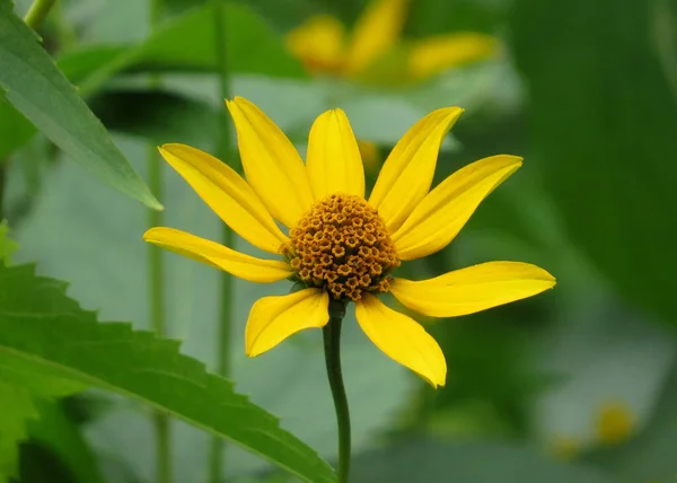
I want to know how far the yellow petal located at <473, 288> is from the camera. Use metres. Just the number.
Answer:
0.217
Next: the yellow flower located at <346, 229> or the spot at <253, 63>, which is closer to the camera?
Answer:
yellow flower located at <346, 229>
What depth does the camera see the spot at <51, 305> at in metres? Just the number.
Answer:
0.217
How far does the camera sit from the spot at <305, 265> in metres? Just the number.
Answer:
0.229
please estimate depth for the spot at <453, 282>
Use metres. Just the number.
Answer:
0.219
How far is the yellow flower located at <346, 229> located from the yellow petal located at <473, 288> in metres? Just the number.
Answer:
0.027
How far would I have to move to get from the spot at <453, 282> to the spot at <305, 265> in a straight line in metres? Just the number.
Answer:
0.024
